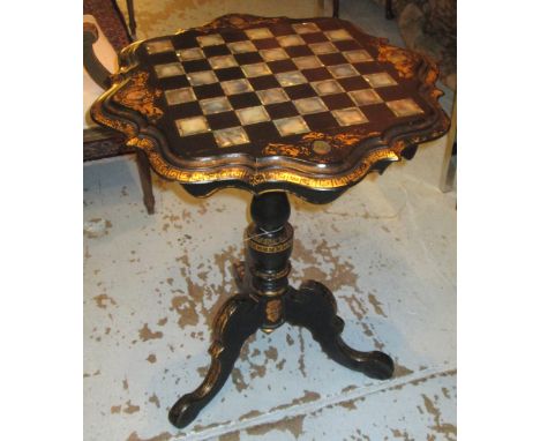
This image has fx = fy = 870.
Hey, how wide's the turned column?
Edge to edge, the turned column spans 0.08m.
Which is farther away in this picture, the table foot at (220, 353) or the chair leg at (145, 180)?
Between the chair leg at (145, 180) and the table foot at (220, 353), the one that lies farther from the camera is the chair leg.
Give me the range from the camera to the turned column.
Along the camera's viewing axis, the turned column is 1.54m out.
